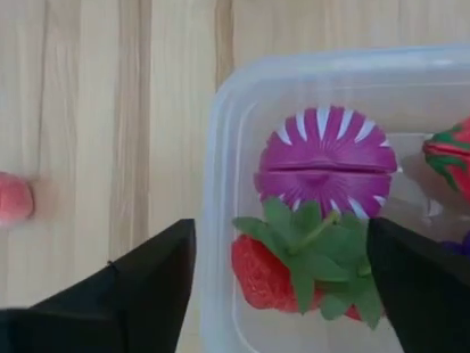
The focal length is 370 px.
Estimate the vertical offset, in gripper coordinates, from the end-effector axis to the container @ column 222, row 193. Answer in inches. down 0.8 in
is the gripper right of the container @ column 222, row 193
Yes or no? yes
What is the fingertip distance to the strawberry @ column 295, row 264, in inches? 1.0 in
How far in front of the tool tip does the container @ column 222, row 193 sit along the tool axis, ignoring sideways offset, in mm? 76 mm
